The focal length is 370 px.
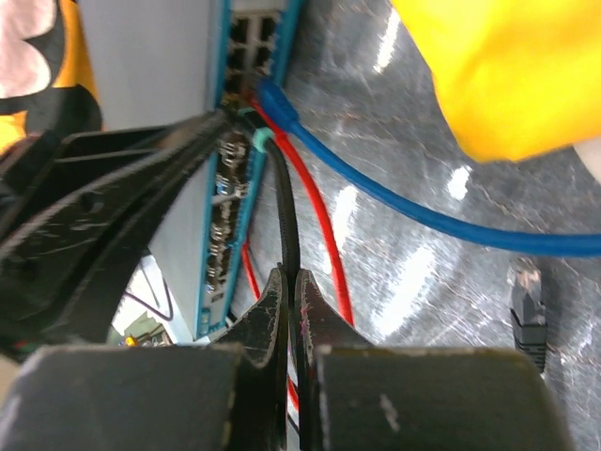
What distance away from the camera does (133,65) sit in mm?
281

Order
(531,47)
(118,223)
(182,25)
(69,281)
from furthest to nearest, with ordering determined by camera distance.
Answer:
(182,25) > (118,223) > (69,281) > (531,47)

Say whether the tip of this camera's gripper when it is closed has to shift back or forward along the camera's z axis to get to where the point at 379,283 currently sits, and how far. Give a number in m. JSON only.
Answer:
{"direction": "forward", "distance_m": 0.063}

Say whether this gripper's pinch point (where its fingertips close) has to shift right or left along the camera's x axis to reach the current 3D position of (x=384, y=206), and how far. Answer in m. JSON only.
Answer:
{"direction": "right", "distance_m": 0.045}

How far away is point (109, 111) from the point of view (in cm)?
43.0

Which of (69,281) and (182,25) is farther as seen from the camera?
(182,25)

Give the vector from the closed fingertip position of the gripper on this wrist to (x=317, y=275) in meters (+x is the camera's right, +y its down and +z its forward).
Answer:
(0.016, 0.015, 0.117)

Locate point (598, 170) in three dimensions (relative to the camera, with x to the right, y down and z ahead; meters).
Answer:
(0.069, -0.013, 0.084)

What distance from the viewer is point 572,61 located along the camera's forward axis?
70mm

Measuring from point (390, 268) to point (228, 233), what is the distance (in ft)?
0.467

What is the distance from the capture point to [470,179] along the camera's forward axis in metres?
0.143

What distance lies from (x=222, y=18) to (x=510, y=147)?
4.80 inches

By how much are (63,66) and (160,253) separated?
312 millimetres

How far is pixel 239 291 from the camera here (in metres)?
0.418

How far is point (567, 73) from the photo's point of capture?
0.072 meters

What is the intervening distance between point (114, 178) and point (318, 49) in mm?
116

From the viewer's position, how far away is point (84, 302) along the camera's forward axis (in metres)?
0.135

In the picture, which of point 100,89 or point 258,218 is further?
point 100,89

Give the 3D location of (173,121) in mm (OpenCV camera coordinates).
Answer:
(-84, -70, 246)

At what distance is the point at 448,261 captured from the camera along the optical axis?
166mm

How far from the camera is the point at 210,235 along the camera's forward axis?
0.931ft

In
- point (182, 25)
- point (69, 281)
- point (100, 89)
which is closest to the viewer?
point (69, 281)

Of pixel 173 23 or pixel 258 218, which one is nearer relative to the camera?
pixel 173 23

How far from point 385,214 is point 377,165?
0.026 metres

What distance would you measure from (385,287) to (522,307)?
85mm

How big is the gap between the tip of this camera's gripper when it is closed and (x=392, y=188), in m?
0.068

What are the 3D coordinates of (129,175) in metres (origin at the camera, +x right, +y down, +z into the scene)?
(-0.071, -0.021, 0.153)
